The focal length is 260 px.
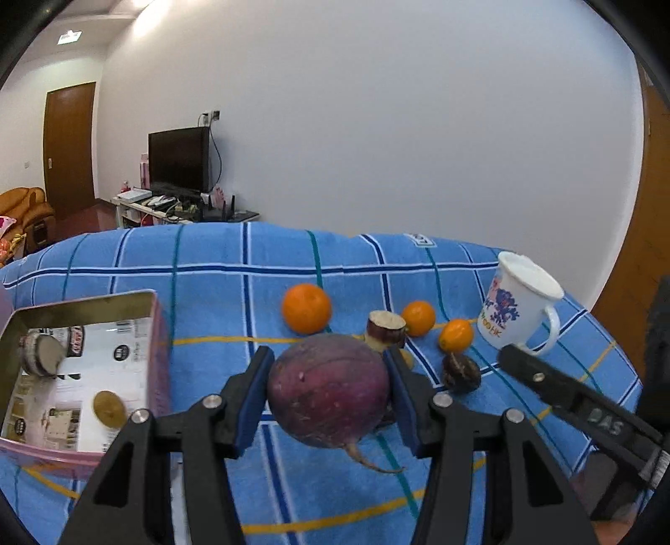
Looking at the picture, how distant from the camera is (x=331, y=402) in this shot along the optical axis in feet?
0.264

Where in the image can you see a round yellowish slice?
(109, 409)

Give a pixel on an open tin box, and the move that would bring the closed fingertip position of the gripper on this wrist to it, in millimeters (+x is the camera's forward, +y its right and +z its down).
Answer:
(161, 336), offset (46, -137, 6)

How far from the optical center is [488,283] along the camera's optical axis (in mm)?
334

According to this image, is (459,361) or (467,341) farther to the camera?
(467,341)

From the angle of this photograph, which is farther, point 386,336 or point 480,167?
point 480,167

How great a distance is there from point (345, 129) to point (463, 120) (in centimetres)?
56.5

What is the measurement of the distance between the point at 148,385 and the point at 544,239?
1.395m

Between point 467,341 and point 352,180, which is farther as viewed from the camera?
point 352,180

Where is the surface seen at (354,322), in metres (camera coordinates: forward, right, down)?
(0.267, 0.028, 0.037)

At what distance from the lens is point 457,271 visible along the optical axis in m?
0.323

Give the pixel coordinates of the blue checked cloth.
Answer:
[210, 302]

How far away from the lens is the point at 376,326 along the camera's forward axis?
0.714 ft

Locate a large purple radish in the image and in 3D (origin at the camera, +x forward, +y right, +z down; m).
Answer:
(329,388), at (0.082, 0.000, 0.034)

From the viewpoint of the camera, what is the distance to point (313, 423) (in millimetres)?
81

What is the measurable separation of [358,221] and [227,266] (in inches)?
43.01

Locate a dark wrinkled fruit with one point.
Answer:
(461, 372)

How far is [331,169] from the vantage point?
1.200 m

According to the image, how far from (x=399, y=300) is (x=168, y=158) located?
193.4cm

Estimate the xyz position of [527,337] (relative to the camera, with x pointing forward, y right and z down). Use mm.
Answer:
(235, 239, 61)

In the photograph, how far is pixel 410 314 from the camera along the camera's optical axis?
25.6cm

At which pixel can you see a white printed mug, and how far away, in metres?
[519,306], 0.222 metres

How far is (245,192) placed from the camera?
1464 mm
